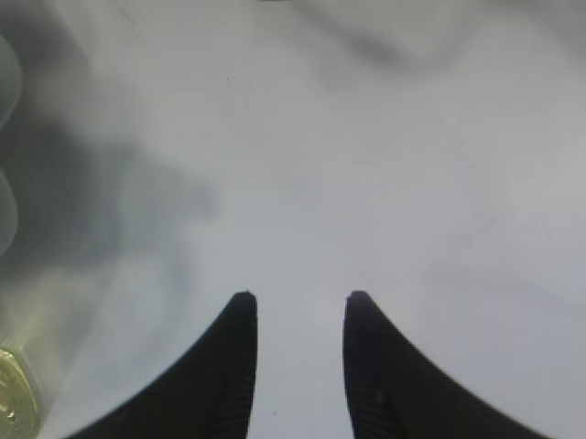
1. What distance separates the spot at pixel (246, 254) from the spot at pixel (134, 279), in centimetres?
6.5
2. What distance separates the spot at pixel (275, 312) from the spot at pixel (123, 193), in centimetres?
11.2
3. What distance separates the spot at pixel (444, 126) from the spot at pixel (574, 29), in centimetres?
11.7
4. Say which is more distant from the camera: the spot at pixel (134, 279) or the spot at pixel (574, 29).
spot at pixel (574, 29)
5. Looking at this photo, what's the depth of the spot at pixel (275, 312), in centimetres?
26.9
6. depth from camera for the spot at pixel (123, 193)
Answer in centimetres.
25.8
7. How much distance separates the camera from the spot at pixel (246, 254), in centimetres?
26.7
